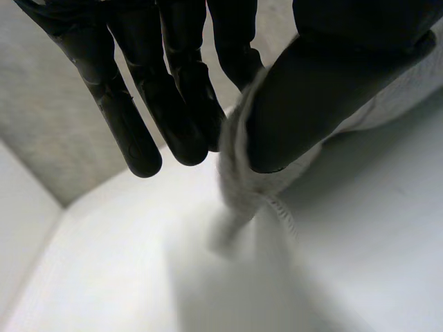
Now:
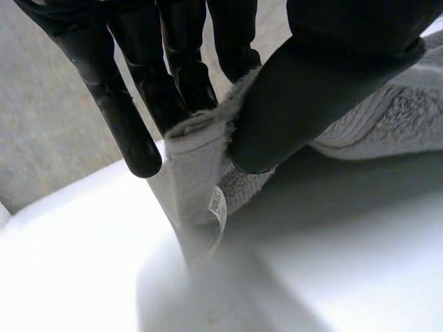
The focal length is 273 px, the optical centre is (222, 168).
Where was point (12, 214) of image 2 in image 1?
[64, 207]
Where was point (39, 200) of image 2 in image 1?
[87, 193]
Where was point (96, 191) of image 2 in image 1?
[141, 184]
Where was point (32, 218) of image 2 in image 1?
[83, 212]
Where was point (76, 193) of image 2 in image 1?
[121, 186]
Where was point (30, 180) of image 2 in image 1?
[77, 174]
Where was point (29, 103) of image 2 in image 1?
[70, 99]
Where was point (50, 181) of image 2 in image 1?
[95, 175]
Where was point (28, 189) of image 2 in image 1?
[76, 184]
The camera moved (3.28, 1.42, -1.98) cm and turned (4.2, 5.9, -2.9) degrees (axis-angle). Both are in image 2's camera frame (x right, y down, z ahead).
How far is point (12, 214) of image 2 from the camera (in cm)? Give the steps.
In image 1: (64, 207)
Lens distortion: small
With the camera's turn undone = (64, 207) rotated by (-4.2, -5.9, 2.9) degrees = (19, 222)
Parallax in y = 222 - 214 = 8 px, too small to triangulate
Depth ~ 60.2 cm
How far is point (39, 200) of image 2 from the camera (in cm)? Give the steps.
In image 1: (87, 193)
Lens distortion: small
With the camera's turn undone = (87, 193) rotated by (-4.2, -5.9, 2.9) degrees = (47, 207)
Parallax in x = 47 - 39 = 8 px, too small to triangulate
Depth ~ 61.8 cm
